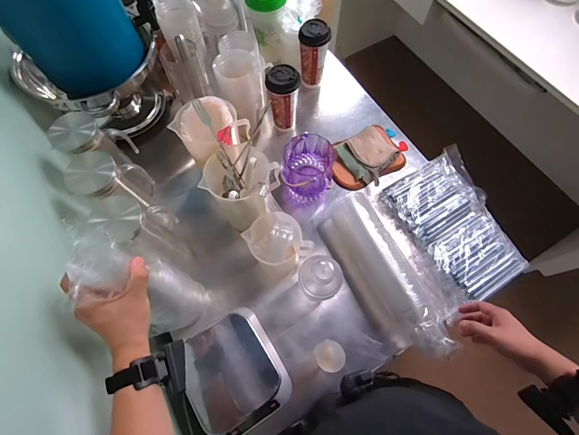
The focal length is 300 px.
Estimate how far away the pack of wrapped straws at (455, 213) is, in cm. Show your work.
Opposite edges: (417, 168), (498, 291)
Real span ≈ 35.8 cm
Apparent span = √((498 - 417)² + (291 - 168)²) = 147 px
Distance from the camera = focal length × real span / apparent span = 300 × 35.8 / 147 = 73.1 cm
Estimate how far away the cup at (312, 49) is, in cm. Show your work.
Opposite edges: (319, 18), (304, 84)
Real span ≈ 19.7 cm
Apparent span = √((319 - 304)² + (84 - 18)²) = 68 px
Distance from the camera = focal length × real span / apparent span = 300 × 19.7 / 68 = 86.9 cm
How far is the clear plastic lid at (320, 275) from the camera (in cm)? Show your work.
Opposite edges: (319, 254), (319, 301)
Real span ≈ 9.2 cm
Apparent span = 301 - 254 = 47 px
Distance from the camera = focal length × real span / apparent span = 300 × 9.2 / 47 = 58.7 cm
